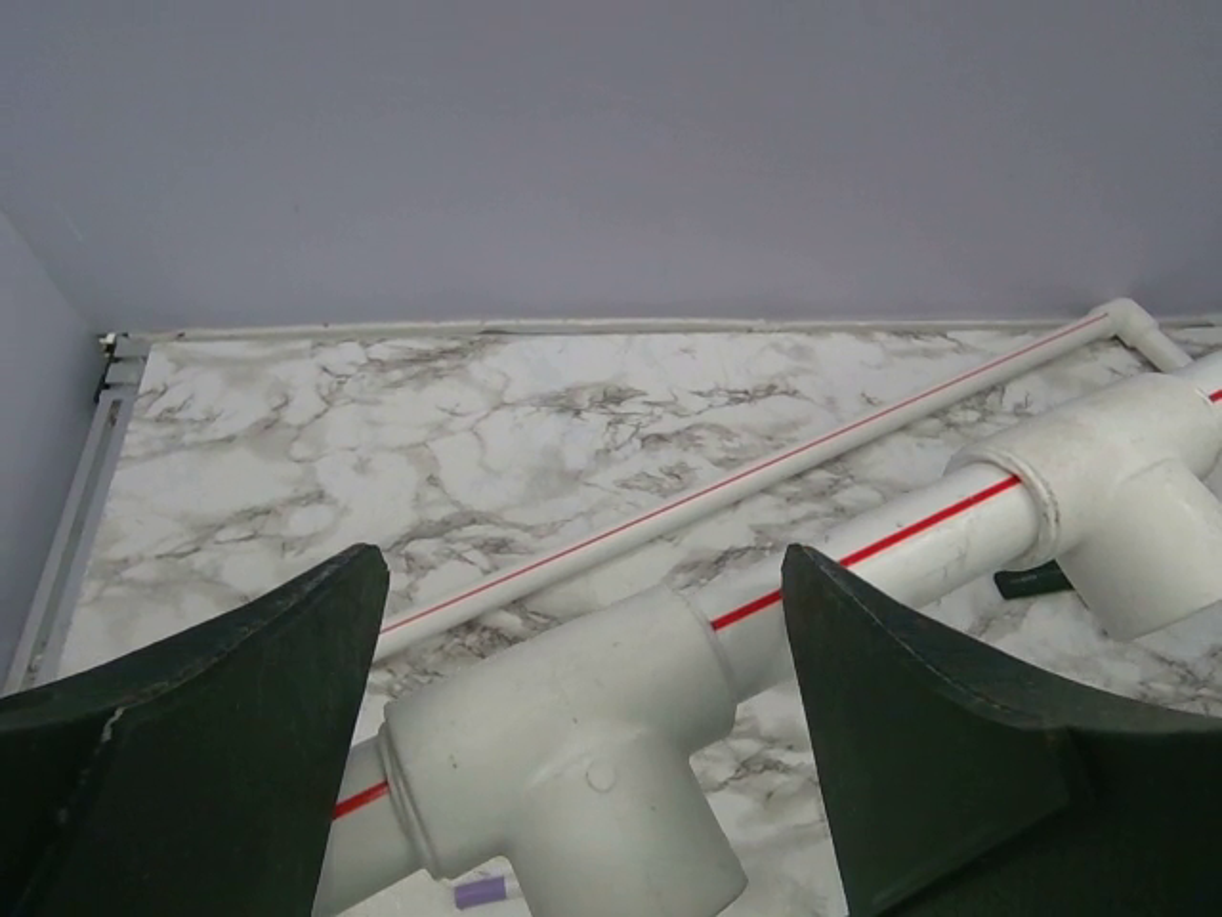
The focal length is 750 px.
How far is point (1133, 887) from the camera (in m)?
0.054
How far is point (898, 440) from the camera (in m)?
0.677
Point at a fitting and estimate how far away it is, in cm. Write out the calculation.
Location: (1110, 463)
Edge pixels: (1079, 398), (1176, 620)
Apparent size = √((1176 − 1079)² + (620 − 398)²) = 242 px
True size ≈ 5.8 cm
Depth = focal length × true size ÷ apparent size = 750 × 5.8 ÷ 242 = 18.0 cm
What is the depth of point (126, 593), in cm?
53.7
